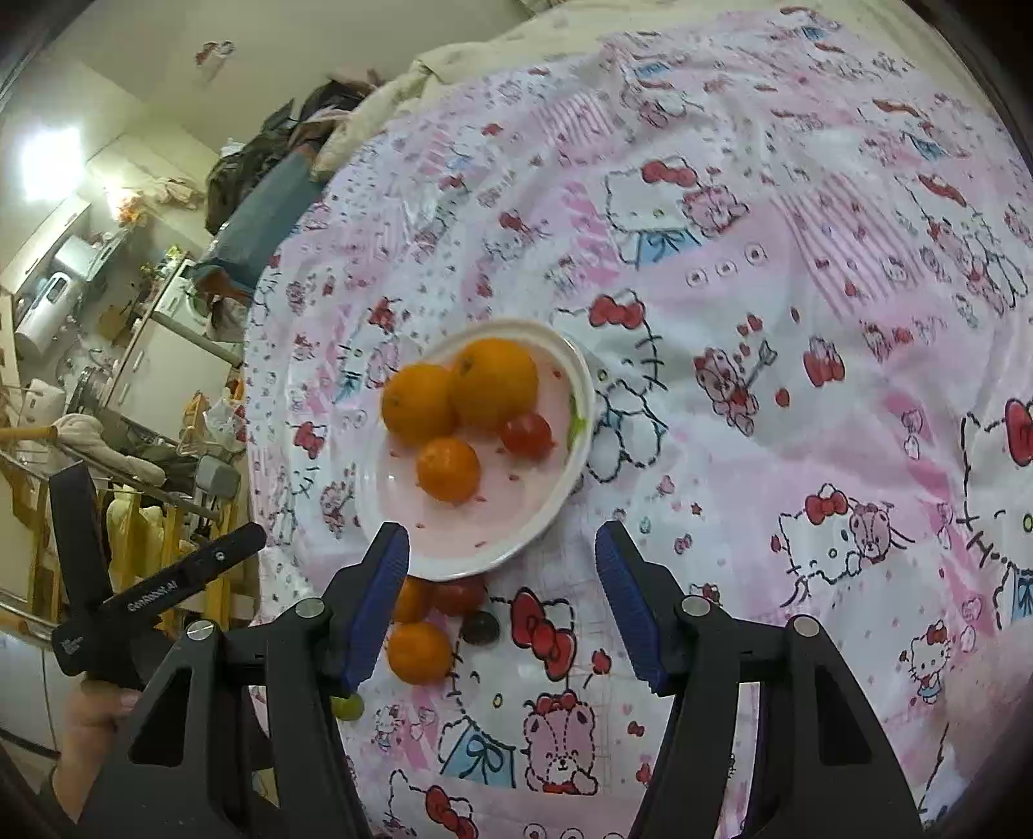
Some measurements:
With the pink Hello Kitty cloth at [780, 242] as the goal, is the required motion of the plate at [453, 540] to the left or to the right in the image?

Right.

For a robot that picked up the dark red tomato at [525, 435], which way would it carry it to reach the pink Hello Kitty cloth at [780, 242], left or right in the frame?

Right.

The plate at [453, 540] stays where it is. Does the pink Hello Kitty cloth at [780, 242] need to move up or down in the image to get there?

Down.

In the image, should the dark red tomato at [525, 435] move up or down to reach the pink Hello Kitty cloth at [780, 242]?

Up.

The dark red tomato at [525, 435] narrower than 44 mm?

Yes.

